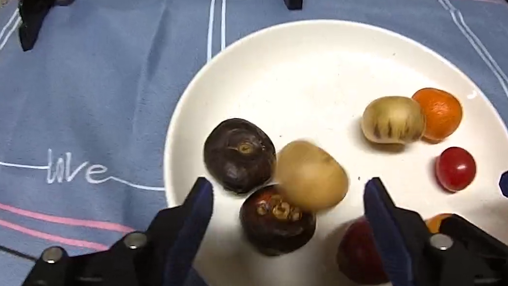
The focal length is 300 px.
- Which side of the blue striped cloth seen at <40, 148> do I nudge, left or right, so it ends up closer to the middle of the image?
- Left.
- I want a half-size crop that excludes the part of the blue striped cloth seen at <40, 148>. Which half do I discard, left or right?
- Left.
